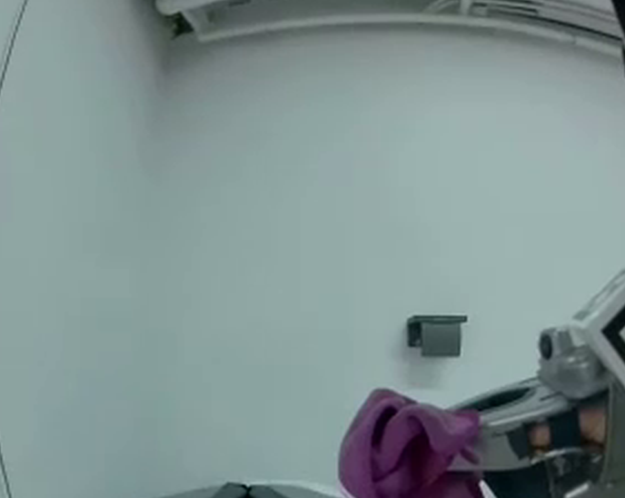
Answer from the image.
Could you tell me how far apart point (187,203) and point (303,274) really are in centimetres? Reply in plain English. Approximately 59 cm.
Determine whether point (392,201) is positioned at a distance of less than 200 cm from the camera. yes
I need to know if point (303,274) is closer than 290 cm to the camera. yes
Using depth, how far is point (392,201) from point (412,276) in centimetres? Reply in plain English. Estimated: 30 cm.
please estimate depth for point (134,47)
(in centimetres) Reply in plain English. 130 cm from the camera.
Guess how far point (187,203) is from the lens. (in centimetres) Reply in plain English. Maybe 138 cm.
